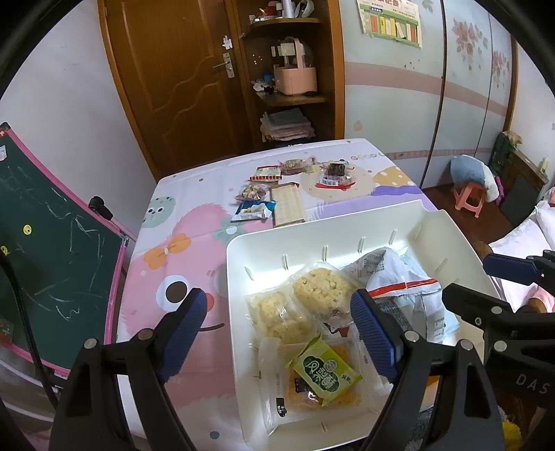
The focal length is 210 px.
Question: what is distance of the table at column 194, row 194 to the camera
Report lengths in centimeters. Digits only.
Answer: 48.7

Question: what is distance of the point at column 208, row 363 to the camera
Report lengths in centimeters. Digits only.
Answer: 23.6

Question: what is distance of the point at column 246, row 393 to the camera
Report lengths in centimeters. Digits only.
Answer: 15.6

Question: what is distance of the point at column 255, row 307 to the camera
Report lengths in centimeters. Digits only.
Answer: 25.1

Question: what is distance of the point at column 367, row 151 to the camera
Report lengths in centimeters. Digits only.
Answer: 53.3

Question: what is distance of the point at column 276, row 297 to the camera
Report lengths in centimeters. Digits only.
Answer: 24.7

